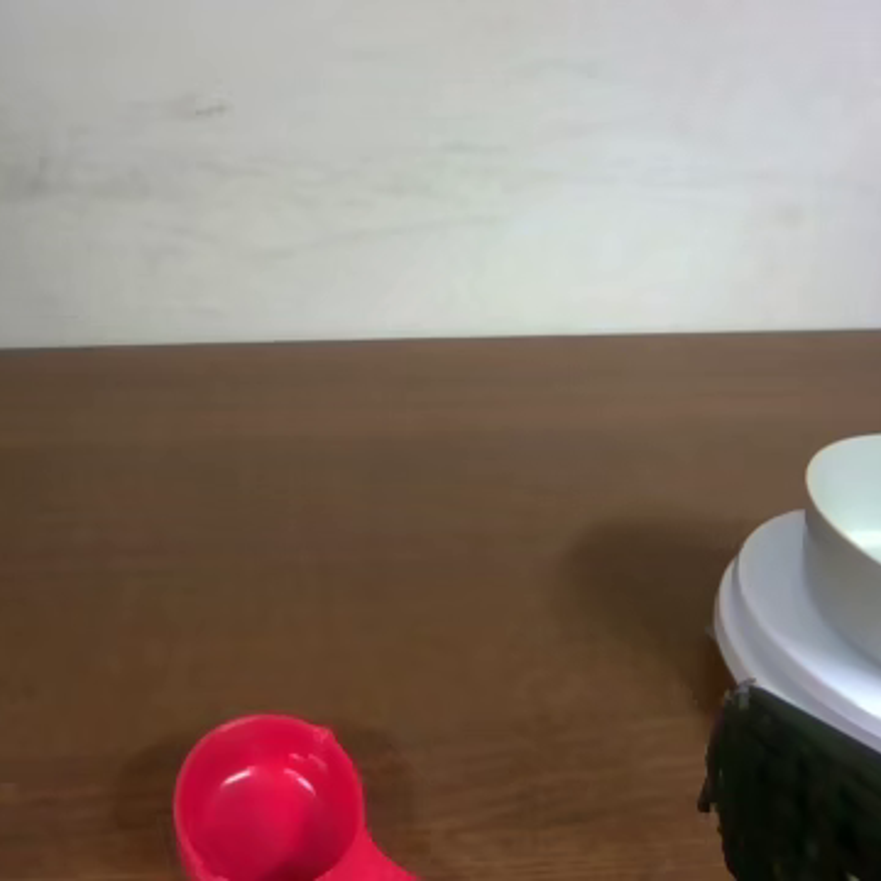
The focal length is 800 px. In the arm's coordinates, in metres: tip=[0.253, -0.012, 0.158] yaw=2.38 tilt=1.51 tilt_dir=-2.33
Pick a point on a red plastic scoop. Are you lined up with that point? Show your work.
Red plastic scoop: pixel (267, 799)
Where the gripper would land if lowered vertically: below the picture
Gap right in the picture ≈ -0.029 m
Gap up in the picture ≈ 0.109 m
Picture right, in the arm's axes = (cos(yaw), sin(yaw)) = (cos(2.38), sin(2.38)) = (-0.724, 0.690)
Picture up, in the arm's axes = (-sin(yaw), cos(yaw)) = (-0.690, -0.724)
Move = gap right × picture right + gap up × picture up = -0.029 × (-0.724, 0.690) + 0.109 × (-0.690, -0.724) = (-0.054, -0.099) m
Goal = tip + move = (0.253, -0.012) + (-0.054, -0.099) = (0.199, -0.111) m
Distance to move = √((-0.054)² + (-0.099)²) = 0.113 m
Lined up (within 0.02 m)? 0.113 ≥ 0.02, so no
